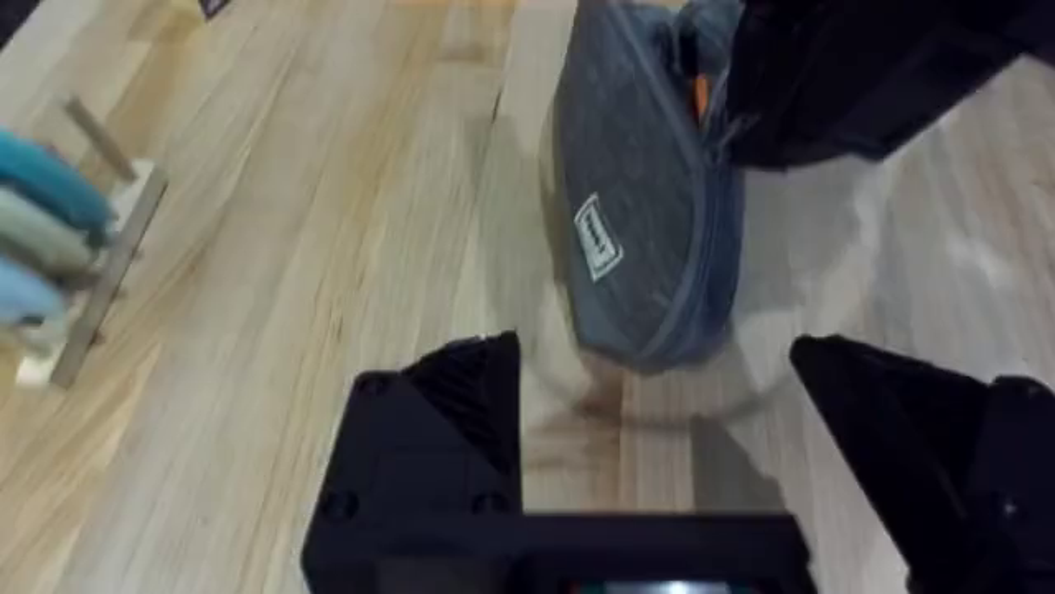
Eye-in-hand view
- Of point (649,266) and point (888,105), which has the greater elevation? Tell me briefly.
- It's point (888,105).
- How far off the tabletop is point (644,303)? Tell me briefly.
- It's 5.0 cm up.
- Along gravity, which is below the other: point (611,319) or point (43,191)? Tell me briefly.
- It's point (611,319).
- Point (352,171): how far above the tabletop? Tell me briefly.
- Its height is 0.0 cm.
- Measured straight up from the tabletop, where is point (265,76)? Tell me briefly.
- Its height is 0.0 cm.
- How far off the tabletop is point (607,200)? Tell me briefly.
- It's 5.5 cm up.
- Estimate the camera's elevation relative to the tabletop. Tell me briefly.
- It's 28.1 cm up.
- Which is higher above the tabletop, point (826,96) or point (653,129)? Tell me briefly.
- Point (826,96) is higher.
